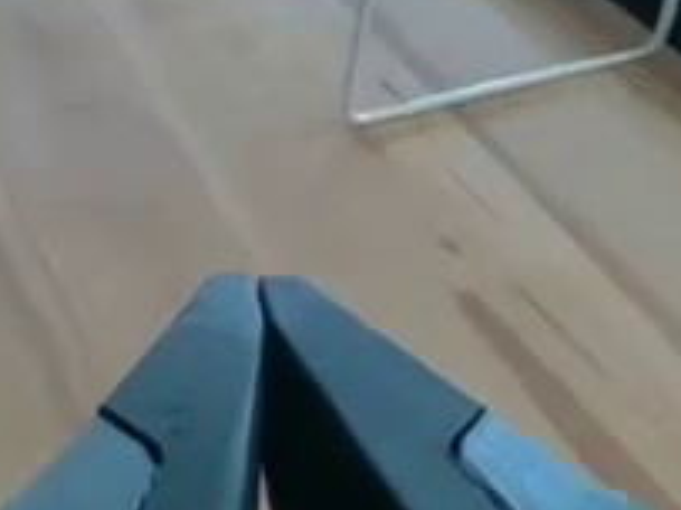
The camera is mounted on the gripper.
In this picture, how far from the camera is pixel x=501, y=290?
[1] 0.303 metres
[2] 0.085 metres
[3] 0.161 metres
1
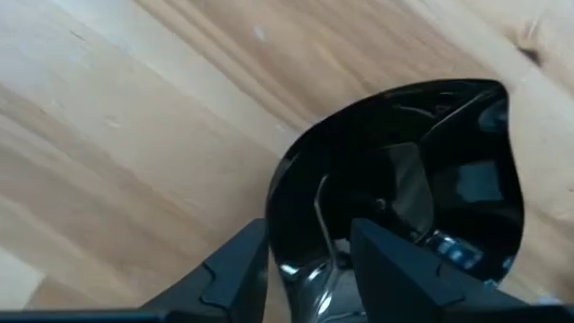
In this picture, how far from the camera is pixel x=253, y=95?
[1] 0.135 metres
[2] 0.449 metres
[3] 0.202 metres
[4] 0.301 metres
1
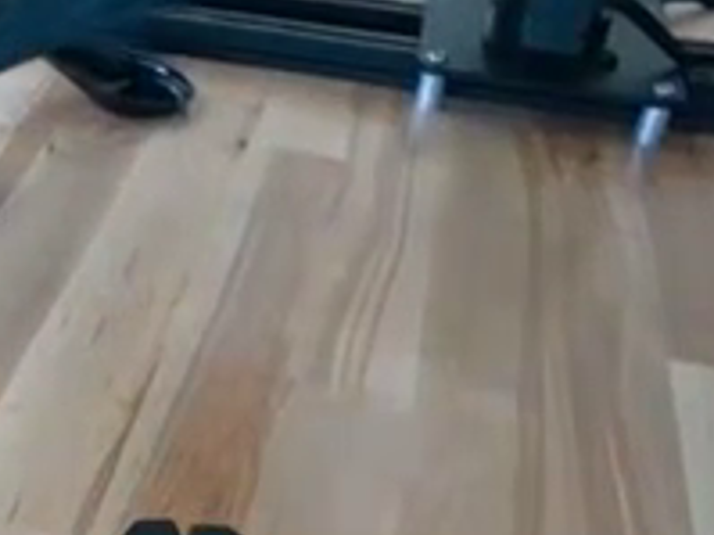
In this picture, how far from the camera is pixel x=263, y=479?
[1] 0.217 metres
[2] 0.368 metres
2
